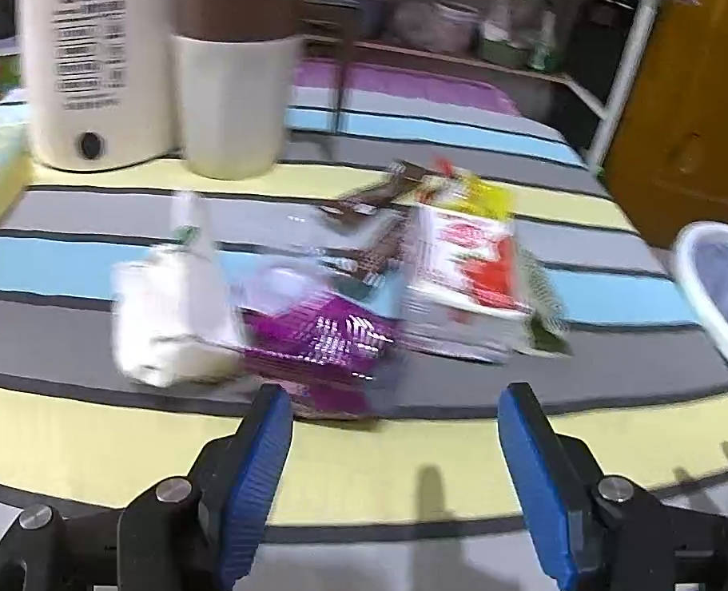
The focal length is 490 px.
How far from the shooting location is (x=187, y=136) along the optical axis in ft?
0.972

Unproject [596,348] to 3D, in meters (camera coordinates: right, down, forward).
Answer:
(0.123, 0.030, 0.239)

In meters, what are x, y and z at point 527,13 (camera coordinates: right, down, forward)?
(0.398, -0.701, 1.029)

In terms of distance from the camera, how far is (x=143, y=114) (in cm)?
29.3

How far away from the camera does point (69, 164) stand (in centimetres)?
29.3

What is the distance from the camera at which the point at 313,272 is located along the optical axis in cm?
25.6

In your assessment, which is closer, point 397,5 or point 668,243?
point 397,5

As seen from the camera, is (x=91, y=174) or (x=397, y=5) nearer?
(x=91, y=174)

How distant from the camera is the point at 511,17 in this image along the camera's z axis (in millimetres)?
1023

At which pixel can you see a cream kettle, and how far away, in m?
[101,59], 0.253 m

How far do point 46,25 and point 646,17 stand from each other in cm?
103.6

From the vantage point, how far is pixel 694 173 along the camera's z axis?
1.139 m

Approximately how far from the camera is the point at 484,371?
0.720ft

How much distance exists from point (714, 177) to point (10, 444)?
5.161 ft

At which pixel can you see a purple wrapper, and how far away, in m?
(325, 339), 0.172 m

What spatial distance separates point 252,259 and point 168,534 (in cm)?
19.9

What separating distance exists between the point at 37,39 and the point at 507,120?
1.416 feet

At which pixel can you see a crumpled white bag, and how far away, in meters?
[173, 315], 0.166 meters

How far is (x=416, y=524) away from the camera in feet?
0.529

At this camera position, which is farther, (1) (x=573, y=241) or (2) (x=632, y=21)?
(2) (x=632, y=21)
